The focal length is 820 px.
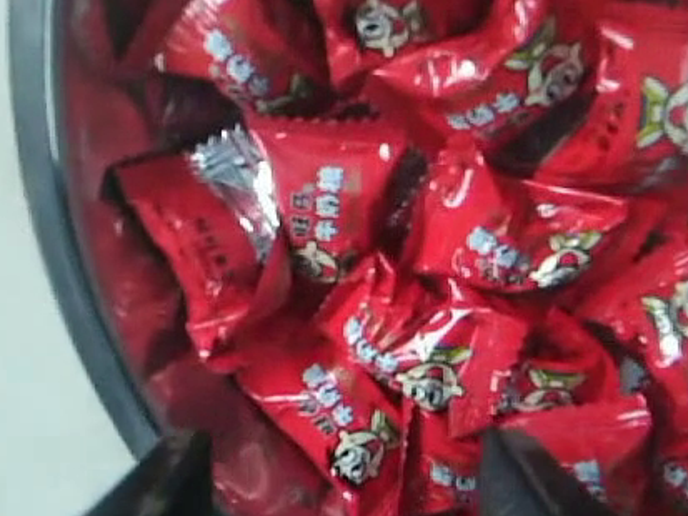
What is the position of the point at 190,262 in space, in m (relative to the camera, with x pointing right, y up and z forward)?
(-0.027, -0.001, 0.147)

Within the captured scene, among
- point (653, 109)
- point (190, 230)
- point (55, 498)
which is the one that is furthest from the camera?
point (55, 498)

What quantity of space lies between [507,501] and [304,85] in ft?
0.259

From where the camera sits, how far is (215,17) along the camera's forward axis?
0.452 feet

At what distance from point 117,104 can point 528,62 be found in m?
0.071

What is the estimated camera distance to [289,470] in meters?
0.166

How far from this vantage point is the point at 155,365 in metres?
0.154

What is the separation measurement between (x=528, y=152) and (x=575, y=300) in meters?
0.029

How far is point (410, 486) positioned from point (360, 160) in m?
0.066

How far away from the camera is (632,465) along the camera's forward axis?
14.2 cm

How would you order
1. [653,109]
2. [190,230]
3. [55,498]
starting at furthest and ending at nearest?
1. [55,498]
2. [190,230]
3. [653,109]

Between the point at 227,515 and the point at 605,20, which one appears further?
the point at 227,515

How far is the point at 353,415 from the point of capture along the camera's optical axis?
0.524 ft

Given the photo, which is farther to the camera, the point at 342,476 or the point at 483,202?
the point at 342,476

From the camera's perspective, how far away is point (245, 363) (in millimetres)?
162

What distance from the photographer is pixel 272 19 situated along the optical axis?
0.140 meters

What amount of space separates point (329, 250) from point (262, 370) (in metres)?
0.029

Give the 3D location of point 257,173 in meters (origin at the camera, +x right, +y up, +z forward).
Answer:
(-0.016, 0.015, 0.150)

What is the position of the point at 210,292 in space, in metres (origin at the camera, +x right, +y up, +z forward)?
(-0.024, -0.006, 0.148)

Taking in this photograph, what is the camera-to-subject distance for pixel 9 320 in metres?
0.200

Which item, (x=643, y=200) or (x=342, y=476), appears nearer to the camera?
(x=643, y=200)

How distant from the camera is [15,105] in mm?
136

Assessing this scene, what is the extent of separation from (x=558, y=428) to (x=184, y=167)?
82 mm
